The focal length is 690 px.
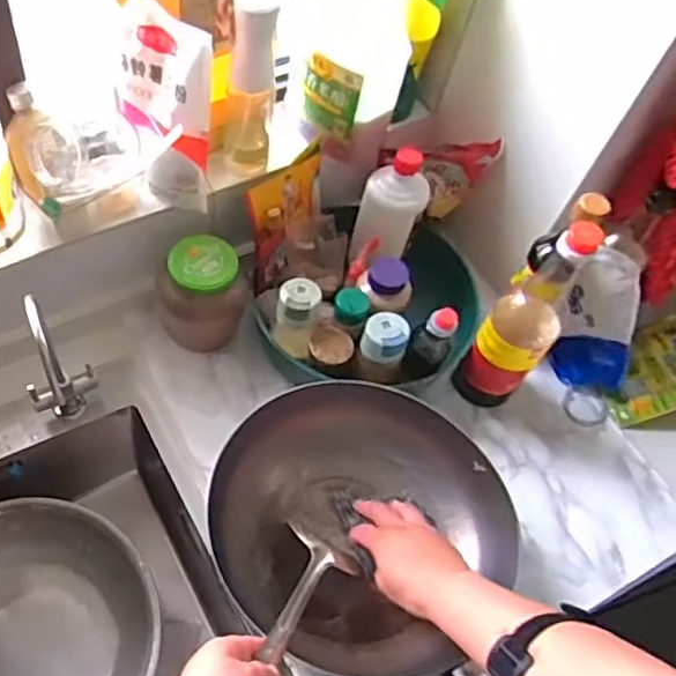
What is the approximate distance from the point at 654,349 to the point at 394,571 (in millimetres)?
517

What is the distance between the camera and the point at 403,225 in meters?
0.897

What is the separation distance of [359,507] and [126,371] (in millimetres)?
337

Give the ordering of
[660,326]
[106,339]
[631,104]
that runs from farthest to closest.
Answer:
[660,326] → [106,339] → [631,104]

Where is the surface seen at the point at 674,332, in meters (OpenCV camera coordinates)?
(0.417, -0.001, 0.998)

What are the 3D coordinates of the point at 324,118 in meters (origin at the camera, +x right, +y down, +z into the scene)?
(-0.025, -0.263, 0.874)

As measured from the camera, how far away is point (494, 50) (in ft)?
2.993

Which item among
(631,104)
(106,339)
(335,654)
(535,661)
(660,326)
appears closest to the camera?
(535,661)

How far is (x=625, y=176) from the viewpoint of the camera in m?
0.887

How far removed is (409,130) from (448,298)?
0.250 metres

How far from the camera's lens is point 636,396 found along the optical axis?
977mm

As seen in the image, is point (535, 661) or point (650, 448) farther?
point (650, 448)

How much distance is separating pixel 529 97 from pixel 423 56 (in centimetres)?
13.7

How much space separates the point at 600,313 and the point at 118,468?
66.5 centimetres

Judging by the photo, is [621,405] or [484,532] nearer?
[484,532]

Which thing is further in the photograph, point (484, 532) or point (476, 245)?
point (476, 245)

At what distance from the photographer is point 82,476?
0.929 meters

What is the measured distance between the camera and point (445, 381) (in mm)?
946

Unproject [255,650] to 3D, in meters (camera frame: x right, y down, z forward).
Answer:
(-0.069, 0.259, 0.549)

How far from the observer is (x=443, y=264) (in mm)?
961

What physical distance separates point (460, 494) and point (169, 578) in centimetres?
40.0

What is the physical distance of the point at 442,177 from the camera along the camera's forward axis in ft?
3.224

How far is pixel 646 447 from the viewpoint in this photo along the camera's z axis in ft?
3.094
